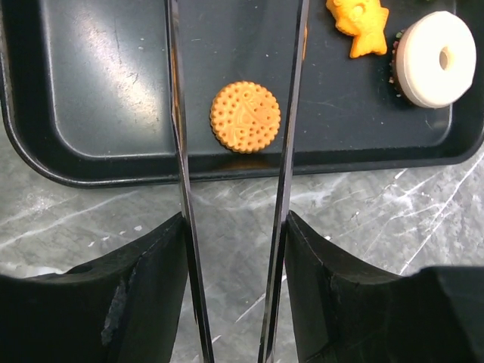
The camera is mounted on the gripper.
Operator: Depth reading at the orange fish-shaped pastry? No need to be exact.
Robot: 215 millimeters
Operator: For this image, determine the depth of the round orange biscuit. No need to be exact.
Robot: 196 millimeters
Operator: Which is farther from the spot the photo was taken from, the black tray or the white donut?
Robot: the white donut
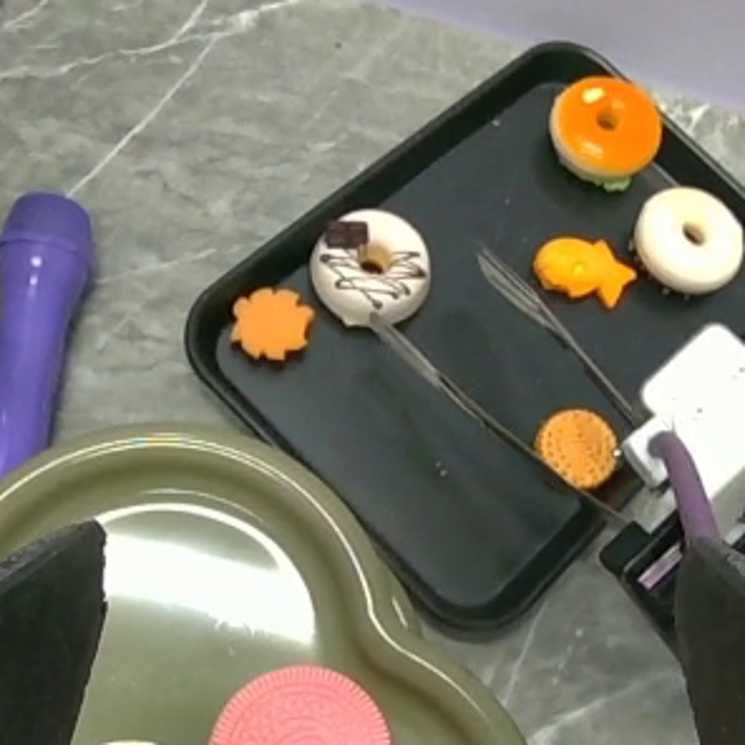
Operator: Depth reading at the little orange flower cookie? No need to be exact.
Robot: 542 millimeters
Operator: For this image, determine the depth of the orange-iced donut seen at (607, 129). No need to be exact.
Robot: 621 millimeters
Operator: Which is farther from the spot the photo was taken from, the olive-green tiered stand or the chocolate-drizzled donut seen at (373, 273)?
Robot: the chocolate-drizzled donut
